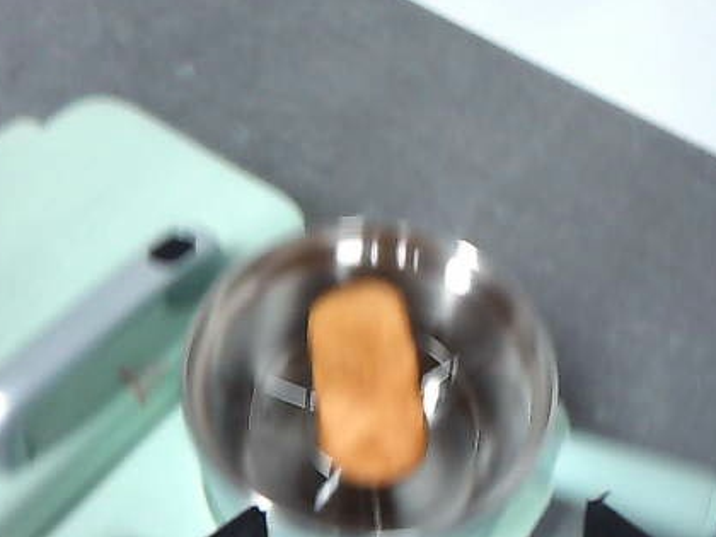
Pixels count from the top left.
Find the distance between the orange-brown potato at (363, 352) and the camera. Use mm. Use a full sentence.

In this image, the depth of the orange-brown potato at (363, 352) is roughly 327 millimeters.

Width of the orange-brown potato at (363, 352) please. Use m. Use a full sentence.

For the orange-brown potato at (363, 352), the width is 0.044 meters.

